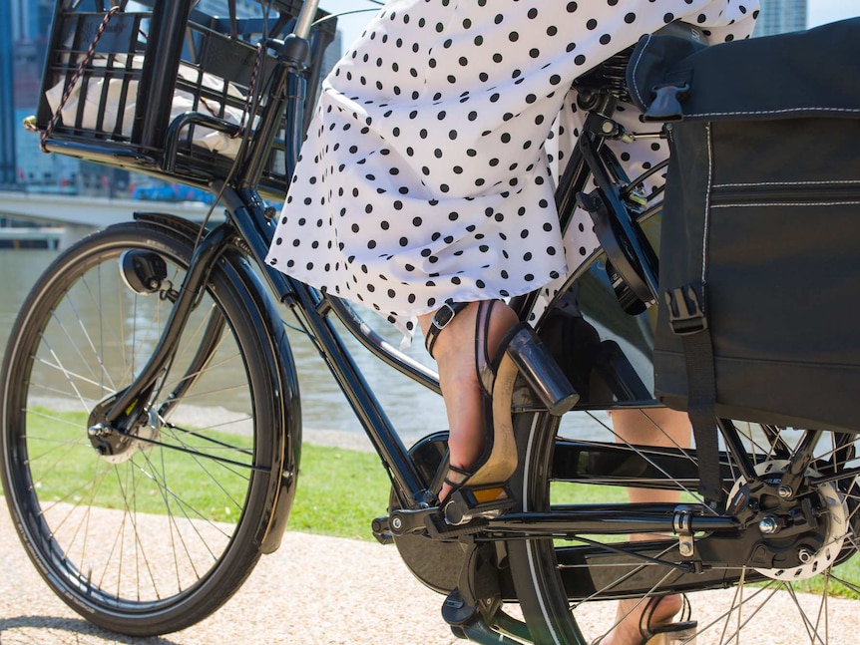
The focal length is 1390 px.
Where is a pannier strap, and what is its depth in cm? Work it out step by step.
Pixel: (699, 382)
Edges: (685, 284), (713, 503)
Apparent size = sqrt((713 - 685)^2 + (503 - 284)^2) = 221 px
Actual size: about 22.7 cm
Depth = focal length * actual size / apparent size = 1390 * 22.7 / 221 = 142.8 cm
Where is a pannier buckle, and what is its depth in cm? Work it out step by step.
Pixel: (686, 309)
Edges: (683, 285), (688, 334)
Apparent size = sqrt((688 - 683)^2 + (334 - 285)^2) = 49 px
Actual size: about 5.0 cm
Depth = focal length * actual size / apparent size = 1390 * 5.0 / 49 = 141.8 cm
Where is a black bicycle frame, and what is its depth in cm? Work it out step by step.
Pixel: (334, 347)
Edges: (185, 123), (733, 526)
Apparent size = sqrt((733 - 185)^2 + (526 - 123)^2) = 680 px
Actual size: about 94.9 cm
Depth = focal length * actual size / apparent size = 1390 * 94.9 / 680 = 194.0 cm
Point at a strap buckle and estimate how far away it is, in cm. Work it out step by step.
Pixel: (442, 322)
Edges: (424, 346), (456, 302)
Apparent size = sqrt((456 - 424)^2 + (346 - 302)^2) = 54 px
Actual size: about 6.5 cm
Depth = focal length * actual size / apparent size = 1390 * 6.5 / 54 = 167.3 cm
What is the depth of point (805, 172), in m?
1.352
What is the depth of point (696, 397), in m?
1.436
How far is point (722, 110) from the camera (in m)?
1.384
